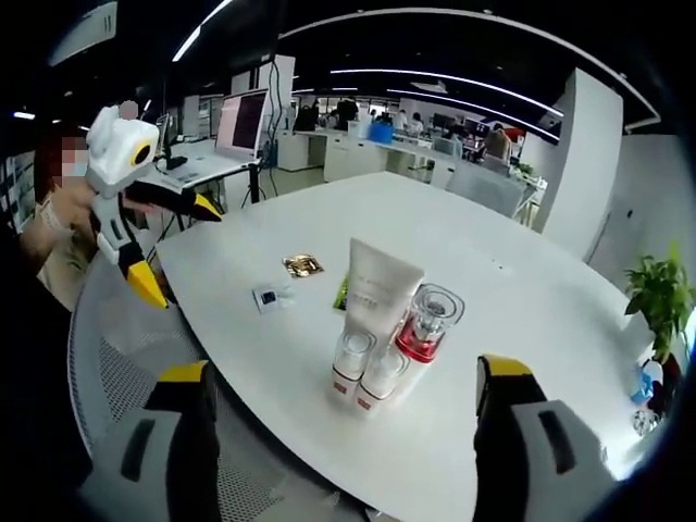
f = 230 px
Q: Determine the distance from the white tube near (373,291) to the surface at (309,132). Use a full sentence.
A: From the white tube near (373,291) to the surface at (309,132) it is 361.3 centimeters.
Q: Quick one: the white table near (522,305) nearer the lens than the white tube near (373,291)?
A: No.
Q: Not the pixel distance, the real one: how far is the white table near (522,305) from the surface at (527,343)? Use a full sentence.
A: The segment joining the white table near (522,305) and the surface at (527,343) has a length of 11.4 centimeters.
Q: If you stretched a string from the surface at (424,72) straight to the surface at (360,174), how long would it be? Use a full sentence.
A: Measured point to point, the surface at (424,72) and the surface at (360,174) are 312.2 centimeters apart.
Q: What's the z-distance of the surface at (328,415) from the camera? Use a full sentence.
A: The surface at (328,415) appears at a camera distance of 21.6 centimeters.
